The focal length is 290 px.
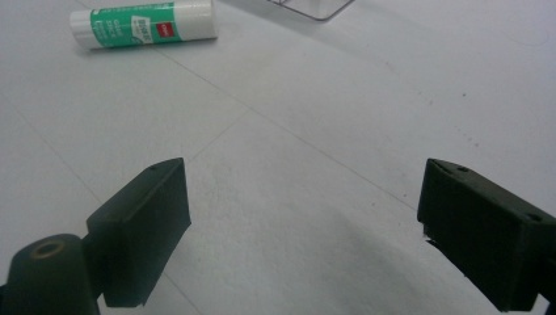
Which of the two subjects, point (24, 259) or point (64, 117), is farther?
point (64, 117)

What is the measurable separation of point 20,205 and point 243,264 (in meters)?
0.118

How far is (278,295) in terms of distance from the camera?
0.380ft

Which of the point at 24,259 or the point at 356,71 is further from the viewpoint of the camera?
the point at 356,71

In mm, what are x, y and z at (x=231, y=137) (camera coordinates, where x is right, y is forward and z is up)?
(-26, 161, 11)

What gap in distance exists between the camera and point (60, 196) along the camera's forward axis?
0.472 ft

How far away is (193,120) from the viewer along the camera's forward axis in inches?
6.67

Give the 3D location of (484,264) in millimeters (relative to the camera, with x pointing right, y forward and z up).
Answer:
(52, 70, -27)

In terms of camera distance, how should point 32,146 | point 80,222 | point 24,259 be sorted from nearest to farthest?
point 24,259, point 80,222, point 32,146

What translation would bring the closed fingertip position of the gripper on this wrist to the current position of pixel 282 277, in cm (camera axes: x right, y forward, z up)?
(-0.7, 0.7, -4.4)

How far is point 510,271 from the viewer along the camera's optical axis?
0.064m

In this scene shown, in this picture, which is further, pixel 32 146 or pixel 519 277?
pixel 32 146

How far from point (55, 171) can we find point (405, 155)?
0.188 m

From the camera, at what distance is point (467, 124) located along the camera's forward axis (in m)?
0.163

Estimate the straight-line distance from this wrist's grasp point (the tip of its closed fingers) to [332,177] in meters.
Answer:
0.038

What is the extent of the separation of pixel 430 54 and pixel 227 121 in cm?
14.8

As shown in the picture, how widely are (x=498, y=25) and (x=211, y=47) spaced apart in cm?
21.6

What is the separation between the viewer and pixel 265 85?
7.22 inches

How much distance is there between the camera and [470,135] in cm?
15.8

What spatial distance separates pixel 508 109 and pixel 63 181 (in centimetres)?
25.4

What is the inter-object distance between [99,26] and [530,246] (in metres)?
0.244

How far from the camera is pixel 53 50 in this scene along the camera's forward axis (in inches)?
8.34

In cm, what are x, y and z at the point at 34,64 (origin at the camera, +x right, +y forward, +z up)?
(-17.4, 20.3, 6.6)

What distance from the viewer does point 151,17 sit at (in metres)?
0.192

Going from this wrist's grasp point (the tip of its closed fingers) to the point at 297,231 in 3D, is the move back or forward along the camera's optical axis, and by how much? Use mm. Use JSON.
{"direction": "forward", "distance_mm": 18}

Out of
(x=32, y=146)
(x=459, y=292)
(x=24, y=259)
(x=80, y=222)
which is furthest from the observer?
(x=32, y=146)

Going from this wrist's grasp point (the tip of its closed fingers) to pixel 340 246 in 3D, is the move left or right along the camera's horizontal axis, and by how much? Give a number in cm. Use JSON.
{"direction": "right", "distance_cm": 1.9}
